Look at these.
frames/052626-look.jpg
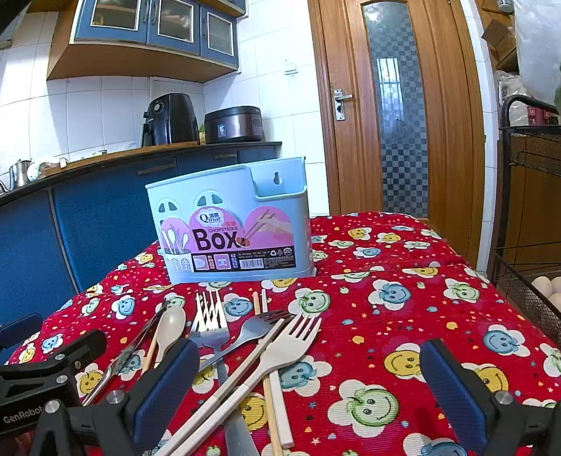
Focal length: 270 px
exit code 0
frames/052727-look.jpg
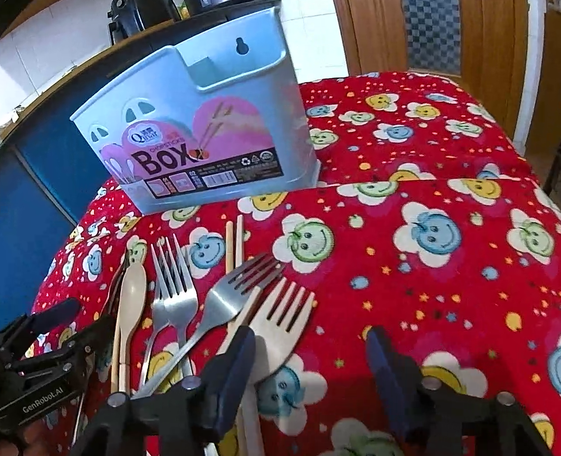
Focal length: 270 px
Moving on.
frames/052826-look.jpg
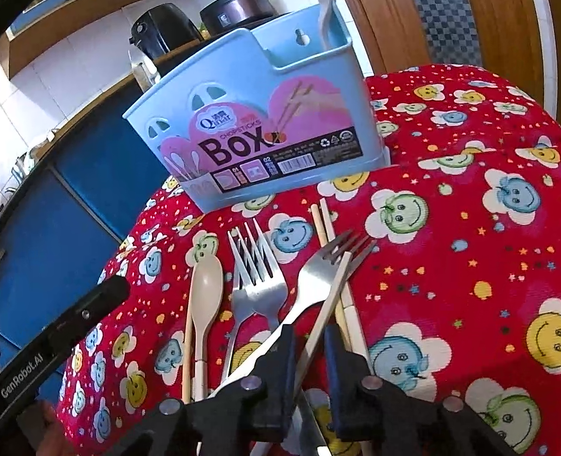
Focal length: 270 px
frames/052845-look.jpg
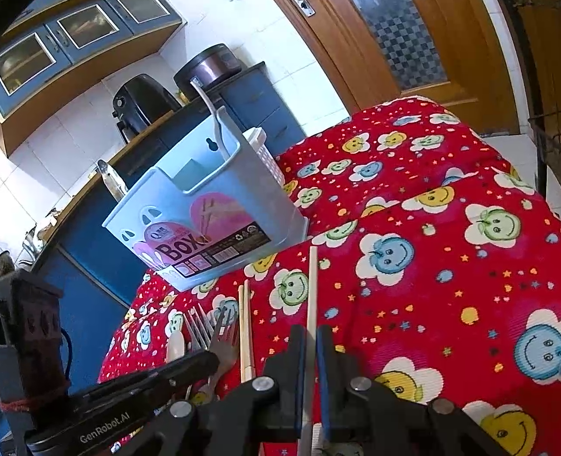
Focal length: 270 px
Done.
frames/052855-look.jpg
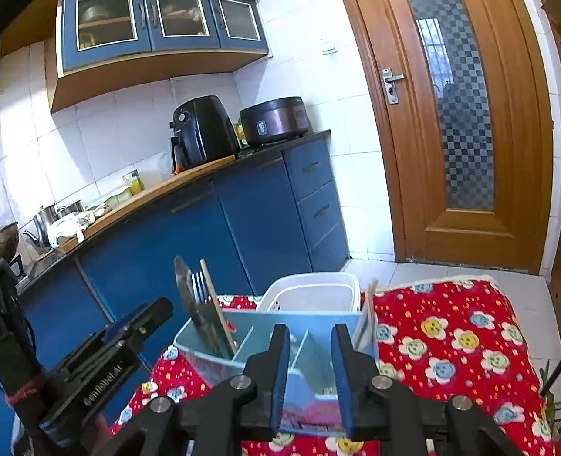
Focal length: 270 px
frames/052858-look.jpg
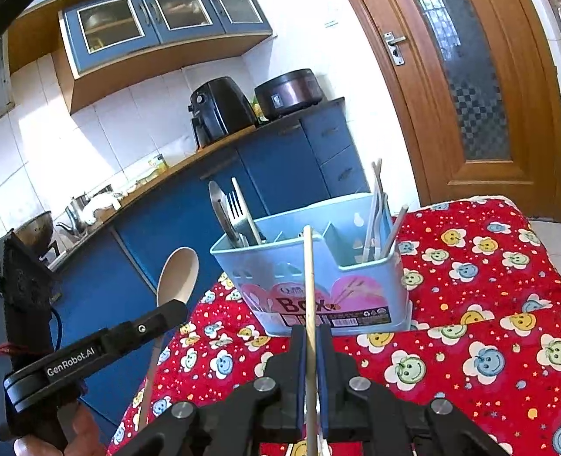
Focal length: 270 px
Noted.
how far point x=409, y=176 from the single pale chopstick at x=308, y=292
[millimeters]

I get 1434 mm.

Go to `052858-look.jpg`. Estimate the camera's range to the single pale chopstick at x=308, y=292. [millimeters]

Maybe 129 mm.

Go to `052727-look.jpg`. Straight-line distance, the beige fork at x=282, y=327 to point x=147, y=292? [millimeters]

115 mm

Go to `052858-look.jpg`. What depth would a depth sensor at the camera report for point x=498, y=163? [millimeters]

Maybe 956 mm.

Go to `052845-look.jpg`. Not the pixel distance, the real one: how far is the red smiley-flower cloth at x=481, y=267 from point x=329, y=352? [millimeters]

Best guess: 96 mm.

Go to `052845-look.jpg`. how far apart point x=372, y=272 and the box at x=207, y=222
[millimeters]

That's roughly 141 mm.

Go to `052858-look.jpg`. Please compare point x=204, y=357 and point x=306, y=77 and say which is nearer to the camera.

It looks like point x=204, y=357 is nearer.

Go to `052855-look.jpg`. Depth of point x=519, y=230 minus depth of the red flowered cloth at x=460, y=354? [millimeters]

Something like 665 mm.

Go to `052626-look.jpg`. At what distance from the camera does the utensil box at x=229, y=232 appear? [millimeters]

About 279 mm from the camera.

